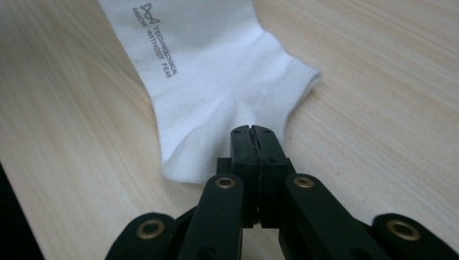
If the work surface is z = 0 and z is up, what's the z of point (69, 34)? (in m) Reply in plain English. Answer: Its height is 0.000 meters.
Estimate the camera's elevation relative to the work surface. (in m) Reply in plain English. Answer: The camera is at 0.113 meters.
